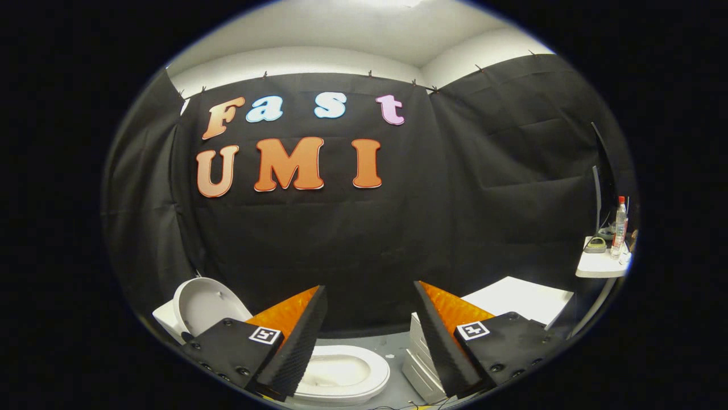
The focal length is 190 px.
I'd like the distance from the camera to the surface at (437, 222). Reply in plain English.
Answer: The surface at (437, 222) is at a depth of 47.0 inches.
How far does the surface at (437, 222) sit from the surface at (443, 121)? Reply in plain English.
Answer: The surface at (443, 121) and the surface at (437, 222) sit about 38.0 inches from each other.
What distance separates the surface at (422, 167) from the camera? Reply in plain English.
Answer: The surface at (422, 167) appears at a camera distance of 47.9 inches.
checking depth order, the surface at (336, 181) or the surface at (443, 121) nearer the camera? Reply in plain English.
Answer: In the comparison between the surface at (336, 181) and the surface at (443, 121), the closer to the camera is the surface at (336, 181).
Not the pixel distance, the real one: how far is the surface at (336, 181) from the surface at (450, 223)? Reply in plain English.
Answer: The straight-line distance between the surface at (336, 181) and the surface at (450, 223) is 32.5 inches.
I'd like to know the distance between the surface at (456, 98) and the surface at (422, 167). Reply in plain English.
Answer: Measured in 3D, the distance from the surface at (456, 98) to the surface at (422, 167) is 32.4 inches.
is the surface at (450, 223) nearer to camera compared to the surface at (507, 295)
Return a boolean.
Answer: false
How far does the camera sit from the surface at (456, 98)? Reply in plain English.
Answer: The estimated depth of the surface at (456, 98) from the camera is 45.2 inches.
